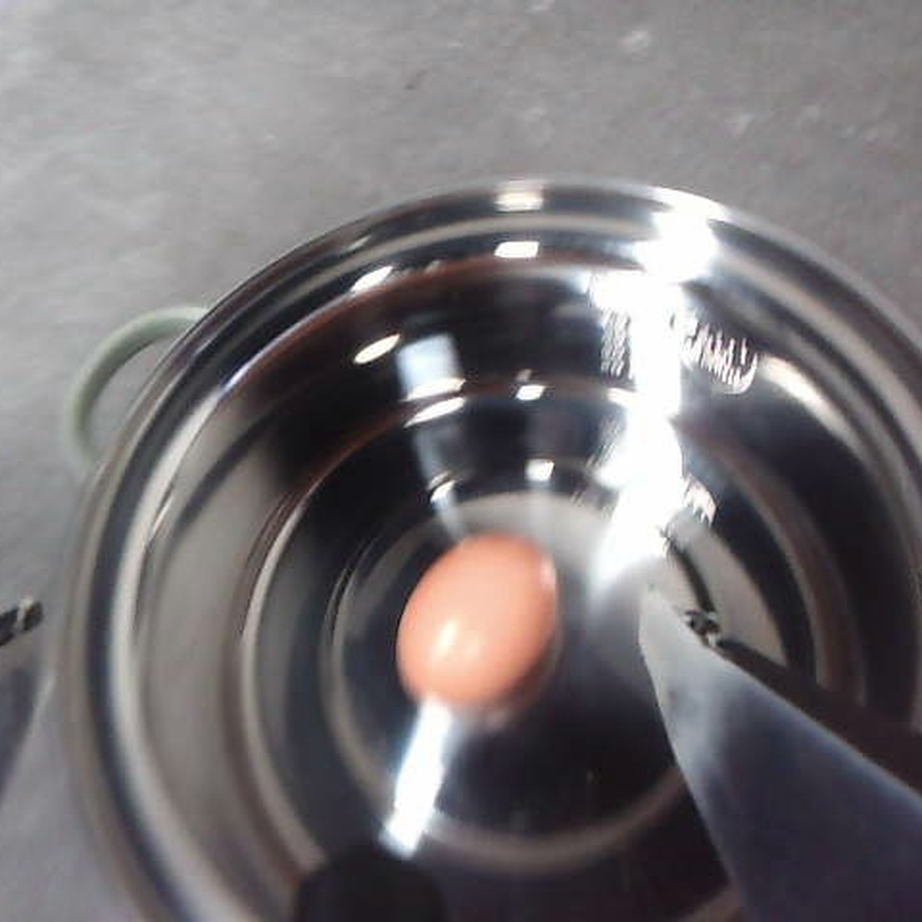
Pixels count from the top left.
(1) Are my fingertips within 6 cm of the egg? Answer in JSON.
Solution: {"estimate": false}
